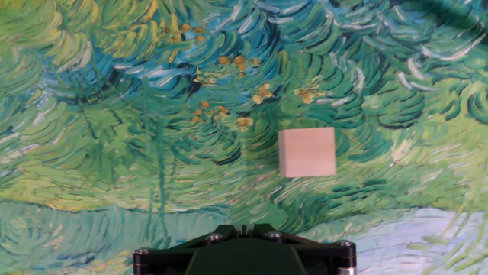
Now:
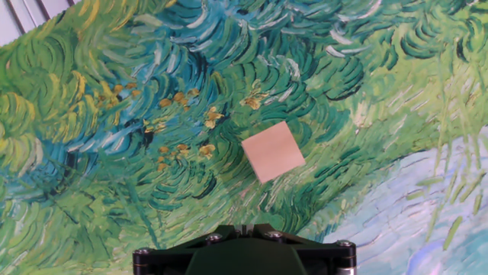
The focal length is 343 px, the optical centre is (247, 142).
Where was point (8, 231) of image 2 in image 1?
[28, 118]
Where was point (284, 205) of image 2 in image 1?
[293, 205]
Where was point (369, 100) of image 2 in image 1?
[415, 140]
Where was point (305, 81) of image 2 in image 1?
[364, 96]
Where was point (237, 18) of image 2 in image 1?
[326, 8]
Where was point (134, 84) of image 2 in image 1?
[202, 30]
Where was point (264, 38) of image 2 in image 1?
[343, 38]
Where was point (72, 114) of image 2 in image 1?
[132, 33]
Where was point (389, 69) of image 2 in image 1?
[446, 119]
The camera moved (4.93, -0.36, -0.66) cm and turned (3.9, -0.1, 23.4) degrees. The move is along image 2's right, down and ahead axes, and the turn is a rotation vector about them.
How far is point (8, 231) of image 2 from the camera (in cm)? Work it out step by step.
Same point in image 1: (28, 118)
Lens distortion: small
With the camera's turn undone = (28, 118) rotated by (-3.9, 0.1, -23.4) degrees = (41, 230)
Shift in x = 41 - 8 = 33 px
Pixels from centre = 41 - 247 = -206 px
Depth = (focal length · move right - pixels from centre · move ahead) / shift = (343 · 4.93 - (-206) · (-0.66)) / 33 = (1690.99 - 135.96) / 33 = 1555.03 / 33 = 47.1 cm
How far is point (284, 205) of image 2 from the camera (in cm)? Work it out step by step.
Same point in image 1: (293, 205)
Lens distortion: small
With the camera's turn undone = (293, 205) rotated by (-3.9, 0.1, -23.4) degrees = (320, 205)
Shift in x = 320 - 284 = 36 px
Pixels from centre = 320 - 247 = 73 px
Depth = (focal length · move right - pixels from centre · move ahead) / shift = (343 · 4.93 - 73 · (-0.66)) / 36 = (1690.99 - (-48.18)) / 36 = 1739.17 / 36 = 48.3 cm
